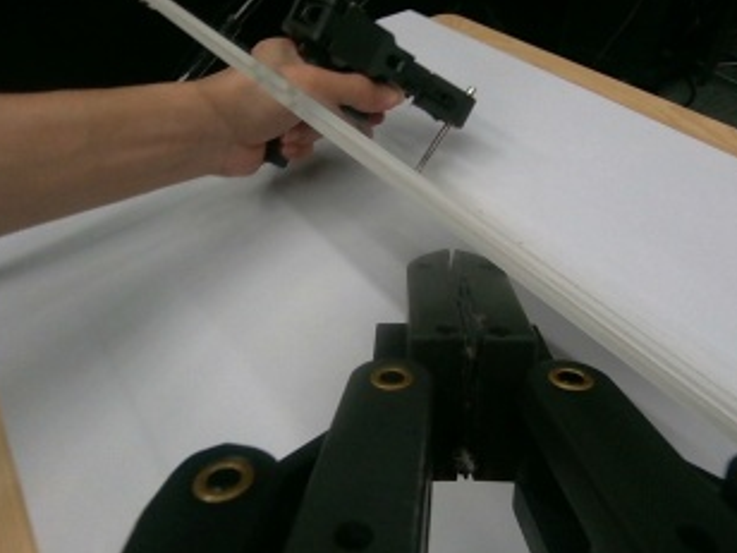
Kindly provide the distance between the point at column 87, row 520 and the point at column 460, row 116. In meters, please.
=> About 0.317 m.
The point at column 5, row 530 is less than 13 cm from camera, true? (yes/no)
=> No.
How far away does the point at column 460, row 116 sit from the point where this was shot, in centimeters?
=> About 35.9 cm.
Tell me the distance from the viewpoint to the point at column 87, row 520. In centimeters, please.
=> About 24.1 cm.
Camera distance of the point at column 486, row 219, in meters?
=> About 0.358 m.
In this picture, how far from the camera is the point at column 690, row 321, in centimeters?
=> About 28.6 cm.
